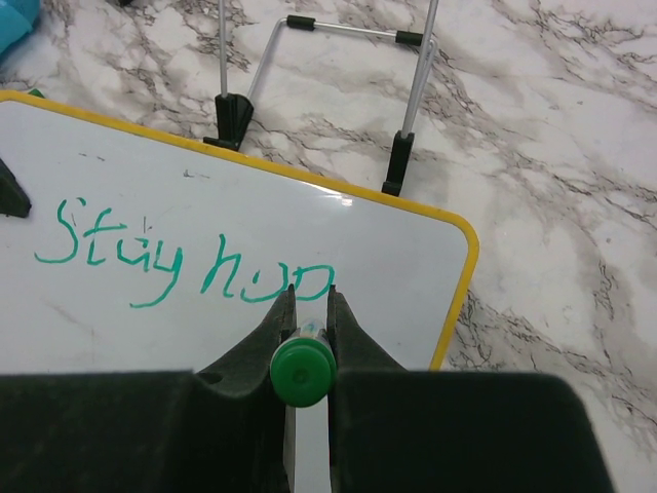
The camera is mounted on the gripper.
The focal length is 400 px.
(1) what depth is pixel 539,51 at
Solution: About 13.7 in.
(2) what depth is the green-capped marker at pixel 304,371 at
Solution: About 3.0 in.
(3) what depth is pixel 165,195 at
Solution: About 9.0 in.
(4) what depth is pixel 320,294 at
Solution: About 9.0 in.
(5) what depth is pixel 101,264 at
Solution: About 9.4 in.
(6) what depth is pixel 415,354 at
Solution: About 8.9 in.
